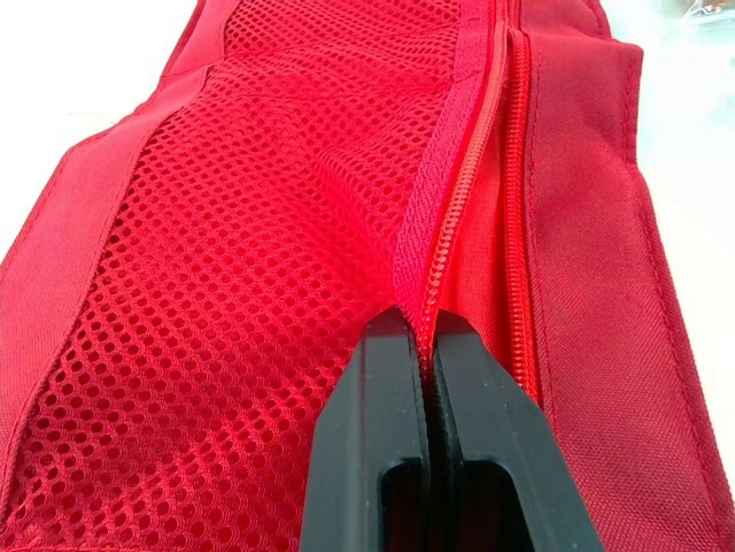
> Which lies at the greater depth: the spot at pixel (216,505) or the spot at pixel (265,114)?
the spot at pixel (265,114)
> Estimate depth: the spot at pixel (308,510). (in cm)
approximately 5.4 centimetres
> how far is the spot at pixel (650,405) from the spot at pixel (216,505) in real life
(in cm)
approximately 8.9 centimetres
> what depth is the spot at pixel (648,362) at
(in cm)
approximately 9.6 centimetres
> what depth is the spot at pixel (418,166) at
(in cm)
approximately 10.9 centimetres
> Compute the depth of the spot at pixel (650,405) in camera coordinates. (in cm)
approximately 9.2 centimetres
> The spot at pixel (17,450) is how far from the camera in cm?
approximately 9.3 centimetres
